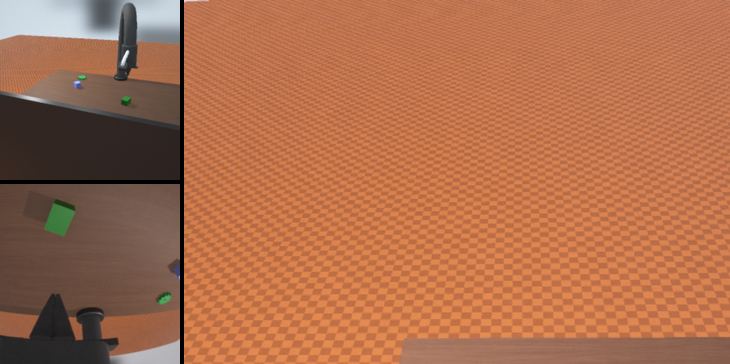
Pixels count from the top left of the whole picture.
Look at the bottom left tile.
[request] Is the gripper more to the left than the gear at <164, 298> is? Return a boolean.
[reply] True
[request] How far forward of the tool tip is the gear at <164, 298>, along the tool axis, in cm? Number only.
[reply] 13.7
